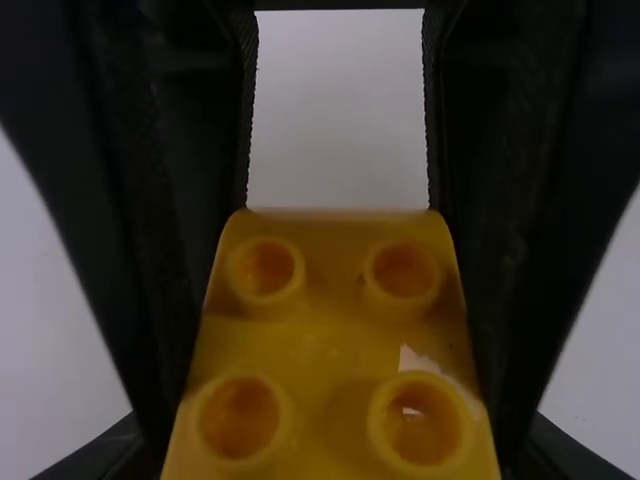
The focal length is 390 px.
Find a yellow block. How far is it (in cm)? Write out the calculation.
Position in the image: (285, 354)
Edges: (196, 345), (469, 345)
Size in the image = 469 - 196 = 273 px
Actual size: about 4.2 cm
Depth = focal length * actual size / size in the image = 390 * 4.2 / 273 = 6.0 cm
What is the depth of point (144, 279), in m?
0.052
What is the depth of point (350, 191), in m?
0.147
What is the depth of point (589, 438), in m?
0.094
